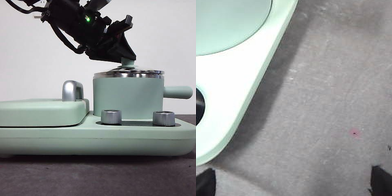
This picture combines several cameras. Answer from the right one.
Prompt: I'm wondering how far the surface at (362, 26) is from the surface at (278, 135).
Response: 18.1 centimetres

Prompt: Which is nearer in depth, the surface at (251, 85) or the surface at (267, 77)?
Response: the surface at (251, 85)

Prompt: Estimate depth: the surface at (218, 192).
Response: 27.5 centimetres

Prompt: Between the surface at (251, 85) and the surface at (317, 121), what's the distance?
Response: 8.6 centimetres

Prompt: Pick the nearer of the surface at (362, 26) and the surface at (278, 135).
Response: the surface at (278, 135)

